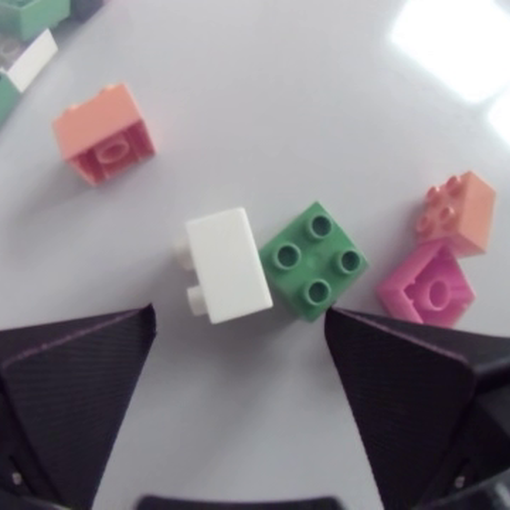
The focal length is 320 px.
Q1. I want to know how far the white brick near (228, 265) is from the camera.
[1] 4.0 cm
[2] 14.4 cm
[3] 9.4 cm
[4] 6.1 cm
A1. 3

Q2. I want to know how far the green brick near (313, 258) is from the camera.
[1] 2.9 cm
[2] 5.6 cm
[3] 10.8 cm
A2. 3

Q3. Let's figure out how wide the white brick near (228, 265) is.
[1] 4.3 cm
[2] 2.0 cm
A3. 2

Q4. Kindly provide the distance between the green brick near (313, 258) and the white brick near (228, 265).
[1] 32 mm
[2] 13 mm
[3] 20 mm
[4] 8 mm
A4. 1

